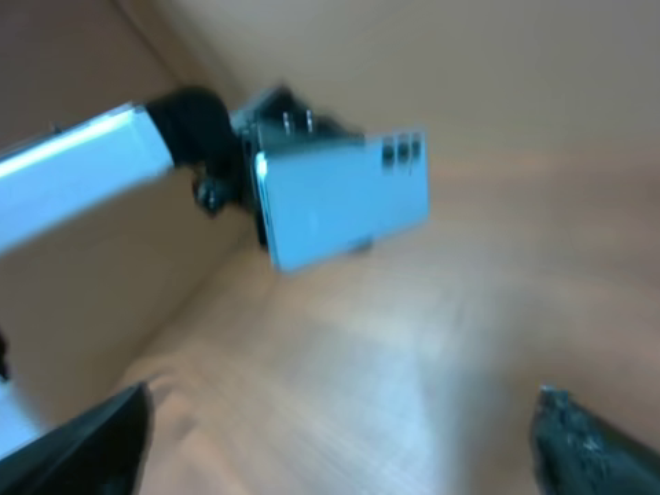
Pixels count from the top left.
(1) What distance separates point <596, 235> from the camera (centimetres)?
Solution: Approximately 54.5 cm.
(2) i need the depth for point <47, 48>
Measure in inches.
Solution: Approximately 33.6 in.
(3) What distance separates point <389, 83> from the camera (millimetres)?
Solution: Approximately 769 mm.
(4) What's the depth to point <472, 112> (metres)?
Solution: Approximately 0.716 m.
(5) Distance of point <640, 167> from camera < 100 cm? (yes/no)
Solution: Yes.
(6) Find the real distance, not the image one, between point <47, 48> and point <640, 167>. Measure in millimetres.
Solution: Approximately 1026 mm.
